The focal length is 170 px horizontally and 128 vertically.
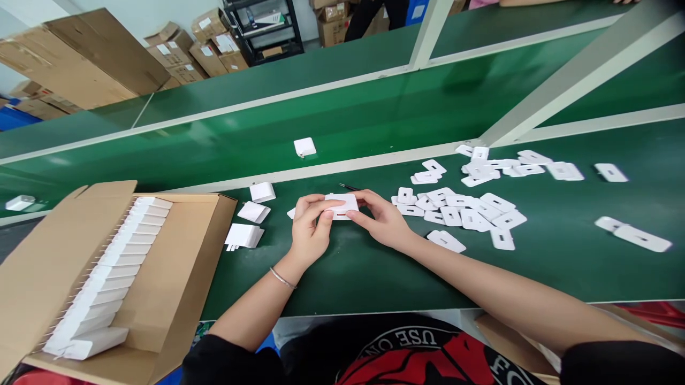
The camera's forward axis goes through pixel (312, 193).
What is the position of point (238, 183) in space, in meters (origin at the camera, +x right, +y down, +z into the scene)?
(-0.200, -0.037, 0.459)

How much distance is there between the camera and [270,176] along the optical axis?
17.76 inches

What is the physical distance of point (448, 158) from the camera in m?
0.375

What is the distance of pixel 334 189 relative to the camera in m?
0.391

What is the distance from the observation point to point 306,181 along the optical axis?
1.410ft

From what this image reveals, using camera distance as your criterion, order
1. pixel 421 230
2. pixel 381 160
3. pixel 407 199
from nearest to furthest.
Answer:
pixel 421 230, pixel 407 199, pixel 381 160

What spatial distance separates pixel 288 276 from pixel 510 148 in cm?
55.0

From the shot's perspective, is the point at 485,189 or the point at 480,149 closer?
the point at 485,189

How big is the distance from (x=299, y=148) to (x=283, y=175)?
10.1cm

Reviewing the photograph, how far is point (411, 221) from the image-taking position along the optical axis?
12.92 inches

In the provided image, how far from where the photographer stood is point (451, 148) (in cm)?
38.4

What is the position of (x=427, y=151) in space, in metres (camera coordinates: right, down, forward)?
(0.266, -0.130, 0.394)

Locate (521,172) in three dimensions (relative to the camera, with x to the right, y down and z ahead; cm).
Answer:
(40.7, -5.5, 33.1)

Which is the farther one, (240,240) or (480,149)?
(480,149)

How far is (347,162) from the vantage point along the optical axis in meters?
0.425

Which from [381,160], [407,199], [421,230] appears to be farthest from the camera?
[381,160]

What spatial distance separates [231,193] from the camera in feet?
1.462

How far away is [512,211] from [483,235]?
0.080 m

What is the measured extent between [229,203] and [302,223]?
232mm

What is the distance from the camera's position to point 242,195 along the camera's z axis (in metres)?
0.438

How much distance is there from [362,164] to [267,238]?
0.316 metres

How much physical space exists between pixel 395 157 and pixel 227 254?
0.480 metres
